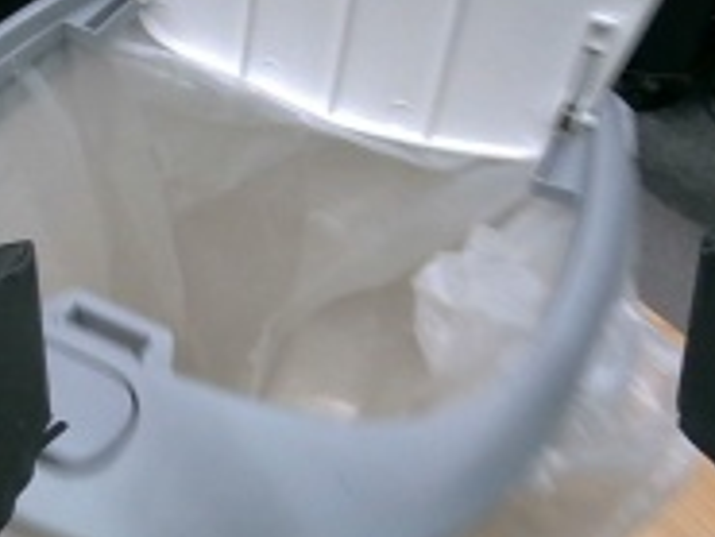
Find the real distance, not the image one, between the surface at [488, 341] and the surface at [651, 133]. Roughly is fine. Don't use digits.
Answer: One thousand six hundred thirty-seven millimetres.
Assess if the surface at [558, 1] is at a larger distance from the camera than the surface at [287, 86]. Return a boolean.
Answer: False
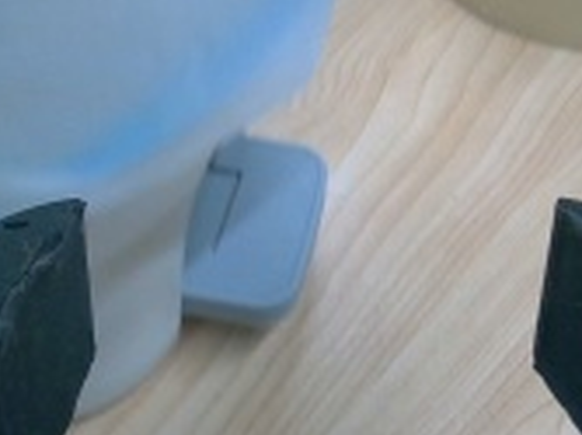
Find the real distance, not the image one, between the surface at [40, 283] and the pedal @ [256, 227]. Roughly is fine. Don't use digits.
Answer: One hundred fifty-two millimetres.
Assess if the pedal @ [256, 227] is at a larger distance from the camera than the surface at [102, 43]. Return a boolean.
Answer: True
